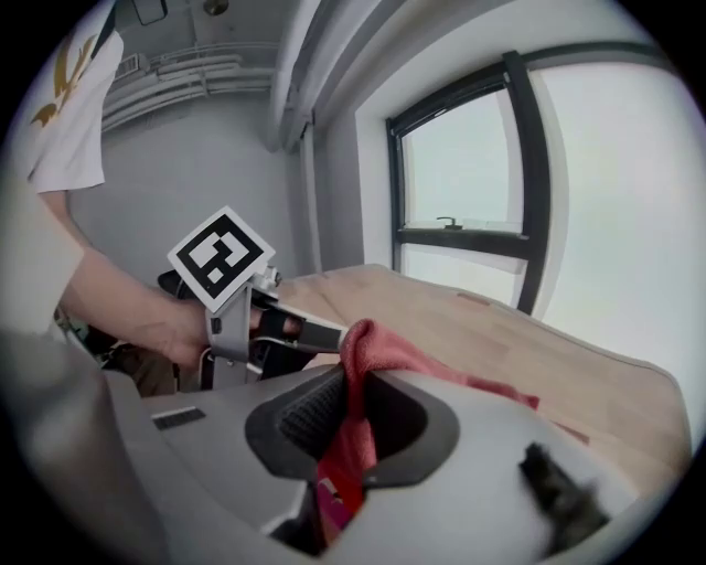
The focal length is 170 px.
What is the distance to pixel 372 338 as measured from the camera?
0.317ft

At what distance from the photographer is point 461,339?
309 millimetres

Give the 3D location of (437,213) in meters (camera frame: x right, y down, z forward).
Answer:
(0.498, -0.423, 0.953)

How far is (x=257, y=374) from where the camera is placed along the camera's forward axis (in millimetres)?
121

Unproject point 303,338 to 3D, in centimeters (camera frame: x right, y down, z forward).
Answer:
(-4.7, 4.9, 13.5)

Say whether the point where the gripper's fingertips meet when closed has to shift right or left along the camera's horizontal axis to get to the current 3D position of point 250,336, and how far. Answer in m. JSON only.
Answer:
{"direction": "left", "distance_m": 0.088}

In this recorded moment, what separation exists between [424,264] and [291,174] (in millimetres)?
1757

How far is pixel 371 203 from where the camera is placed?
1077mm

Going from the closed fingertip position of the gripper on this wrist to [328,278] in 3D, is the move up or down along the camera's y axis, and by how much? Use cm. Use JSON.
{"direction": "up", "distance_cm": 6.2}

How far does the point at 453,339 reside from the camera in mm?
312

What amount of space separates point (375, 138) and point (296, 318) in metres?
1.330

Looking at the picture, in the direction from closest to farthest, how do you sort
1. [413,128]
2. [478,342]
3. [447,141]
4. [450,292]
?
[478,342] < [450,292] < [447,141] < [413,128]

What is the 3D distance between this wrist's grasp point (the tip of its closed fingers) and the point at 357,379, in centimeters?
1.7

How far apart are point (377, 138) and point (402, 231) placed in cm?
70.1

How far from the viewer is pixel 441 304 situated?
1.533 feet

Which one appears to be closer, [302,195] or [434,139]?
[434,139]

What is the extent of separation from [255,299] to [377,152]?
4.200ft

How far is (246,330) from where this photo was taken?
4.06 inches

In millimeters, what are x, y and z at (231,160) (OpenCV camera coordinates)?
(-1389, -1311, 1318)

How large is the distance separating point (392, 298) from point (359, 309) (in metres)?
0.125

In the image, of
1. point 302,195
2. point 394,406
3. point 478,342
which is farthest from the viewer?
point 302,195

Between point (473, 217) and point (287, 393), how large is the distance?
3.368ft

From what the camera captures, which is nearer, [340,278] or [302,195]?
[340,278]

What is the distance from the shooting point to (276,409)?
50 mm

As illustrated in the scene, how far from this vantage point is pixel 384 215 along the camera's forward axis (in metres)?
1.147

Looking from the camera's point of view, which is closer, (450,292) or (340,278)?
(450,292)

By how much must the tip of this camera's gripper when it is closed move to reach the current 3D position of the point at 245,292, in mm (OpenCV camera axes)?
(-74, -44, 0)
